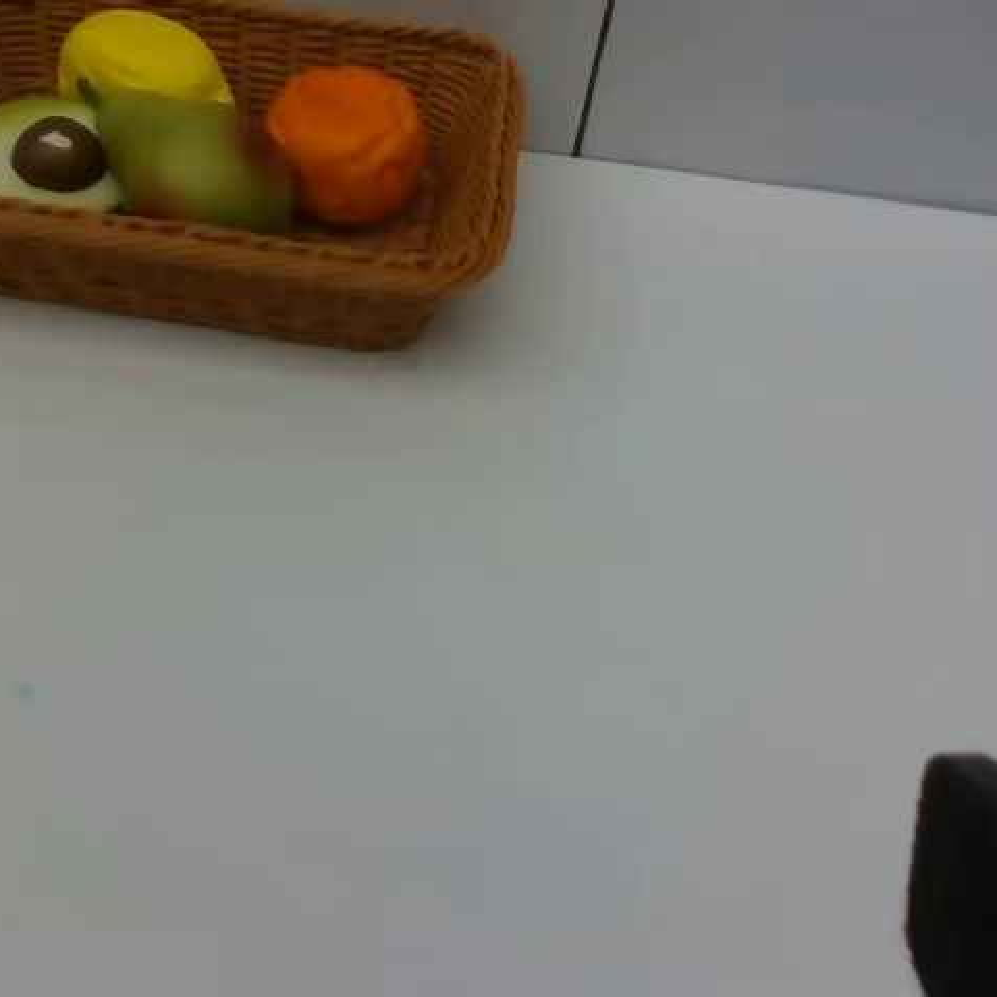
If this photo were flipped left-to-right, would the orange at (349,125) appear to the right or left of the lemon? left
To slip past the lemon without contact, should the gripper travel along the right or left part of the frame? right
